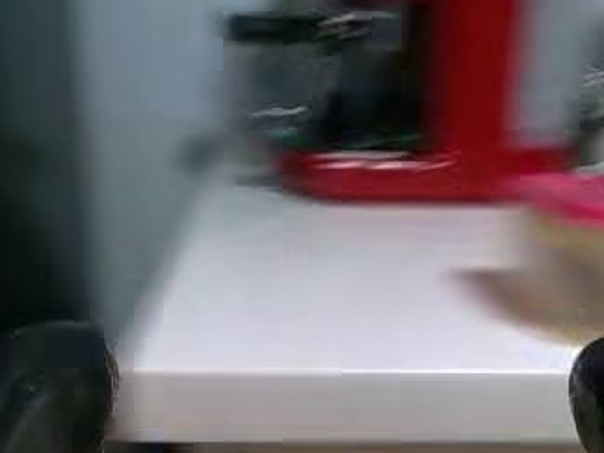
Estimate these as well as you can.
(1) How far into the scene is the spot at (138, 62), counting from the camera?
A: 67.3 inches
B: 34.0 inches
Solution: B
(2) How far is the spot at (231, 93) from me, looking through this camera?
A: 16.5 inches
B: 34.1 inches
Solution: B
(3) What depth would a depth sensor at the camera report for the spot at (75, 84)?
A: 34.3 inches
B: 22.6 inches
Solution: A
